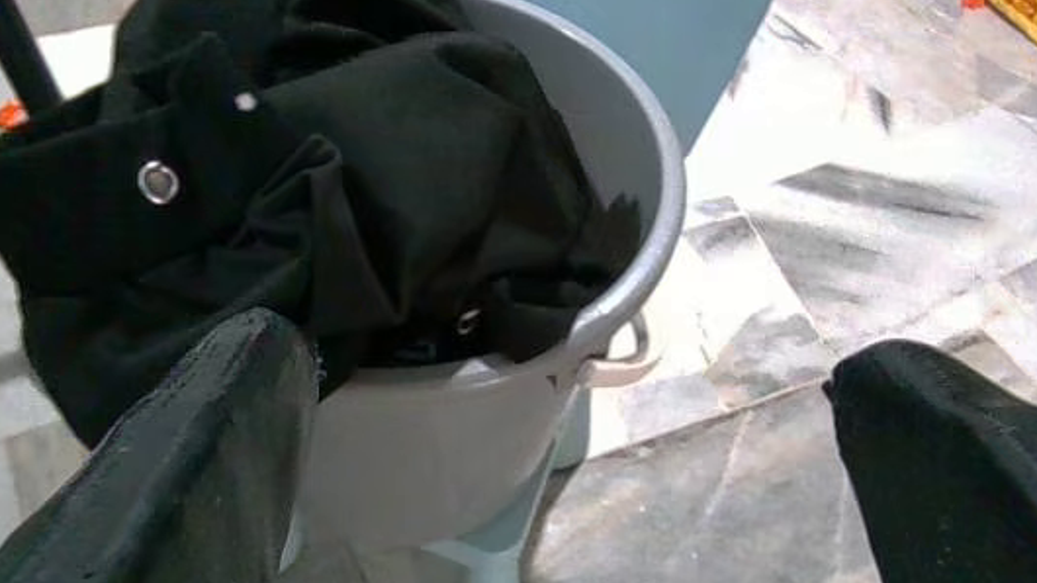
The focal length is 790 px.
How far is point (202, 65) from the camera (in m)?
0.258
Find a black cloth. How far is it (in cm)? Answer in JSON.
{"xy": [386, 186], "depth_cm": 28.6}
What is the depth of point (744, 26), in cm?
53.3
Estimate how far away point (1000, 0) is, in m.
1.588
